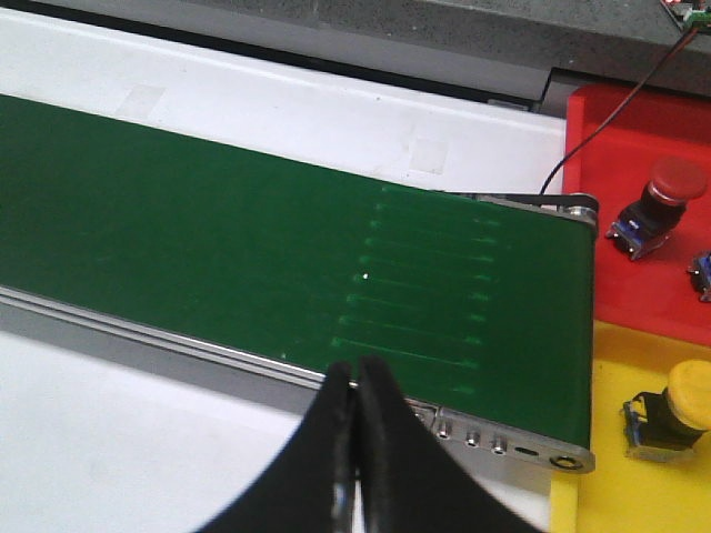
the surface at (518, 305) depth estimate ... 31.5 cm
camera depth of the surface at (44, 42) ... 56.9 cm
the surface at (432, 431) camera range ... 28.5 cm
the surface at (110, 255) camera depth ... 32.8 cm
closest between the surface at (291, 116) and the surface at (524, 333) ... the surface at (524, 333)
